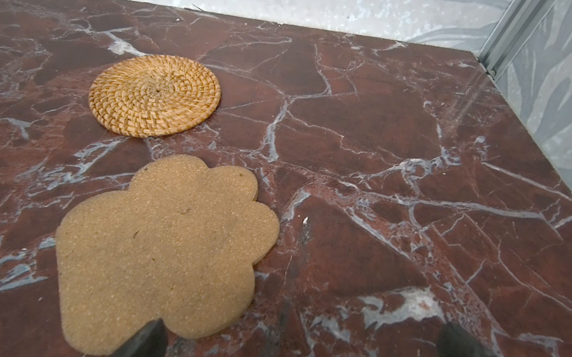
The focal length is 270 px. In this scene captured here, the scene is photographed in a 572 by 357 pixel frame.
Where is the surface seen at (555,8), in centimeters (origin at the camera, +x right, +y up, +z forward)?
(34.8, 20.6, 33.9)

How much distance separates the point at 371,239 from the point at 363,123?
116 millimetres

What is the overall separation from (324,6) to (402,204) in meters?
0.31

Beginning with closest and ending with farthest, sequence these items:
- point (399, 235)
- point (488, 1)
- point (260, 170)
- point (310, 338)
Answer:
point (310, 338), point (399, 235), point (260, 170), point (488, 1)

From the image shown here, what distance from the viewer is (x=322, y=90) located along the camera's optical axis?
286mm

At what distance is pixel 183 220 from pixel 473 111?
312 mm

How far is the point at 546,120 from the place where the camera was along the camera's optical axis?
1.116 feet

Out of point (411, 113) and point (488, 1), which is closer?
point (411, 113)

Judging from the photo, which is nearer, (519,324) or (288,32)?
(519,324)

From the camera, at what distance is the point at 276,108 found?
0.858 feet

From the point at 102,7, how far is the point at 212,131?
23.7 centimetres

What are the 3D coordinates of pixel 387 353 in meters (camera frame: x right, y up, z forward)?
(0.056, -0.090, 0.148)

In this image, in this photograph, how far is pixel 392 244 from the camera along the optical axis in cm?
18.8

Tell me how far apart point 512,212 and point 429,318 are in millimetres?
126

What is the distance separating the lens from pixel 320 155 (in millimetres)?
231

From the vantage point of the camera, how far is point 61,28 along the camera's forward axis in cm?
29.9

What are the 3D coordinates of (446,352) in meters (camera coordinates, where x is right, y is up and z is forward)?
(0.052, -0.053, 0.087)

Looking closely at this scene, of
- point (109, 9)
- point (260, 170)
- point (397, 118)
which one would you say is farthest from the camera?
point (109, 9)

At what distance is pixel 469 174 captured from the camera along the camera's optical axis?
237 millimetres

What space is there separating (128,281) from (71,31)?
0.921 feet

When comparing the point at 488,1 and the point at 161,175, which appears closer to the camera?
the point at 161,175

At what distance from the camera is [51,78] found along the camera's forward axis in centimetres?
25.2

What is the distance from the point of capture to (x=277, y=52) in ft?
1.04
